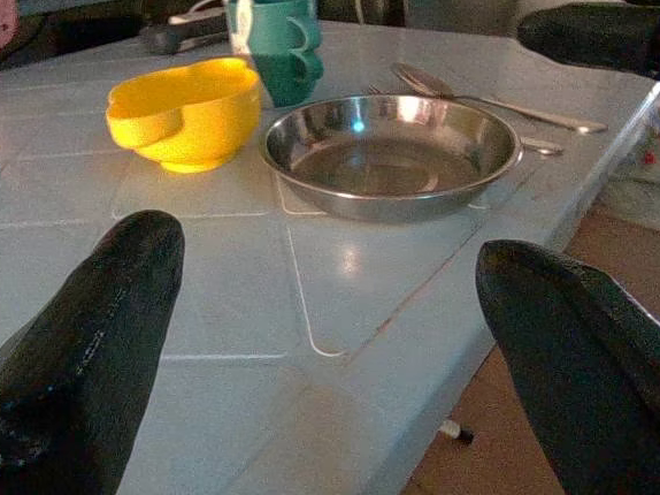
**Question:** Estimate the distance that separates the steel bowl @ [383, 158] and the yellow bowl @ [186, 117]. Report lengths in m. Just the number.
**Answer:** 0.139

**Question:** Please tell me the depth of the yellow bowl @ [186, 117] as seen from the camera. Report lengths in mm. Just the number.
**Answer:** 302

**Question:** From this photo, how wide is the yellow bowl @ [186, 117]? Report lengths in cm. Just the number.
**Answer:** 10.3

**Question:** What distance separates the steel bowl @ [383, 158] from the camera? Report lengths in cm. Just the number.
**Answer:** 33.4

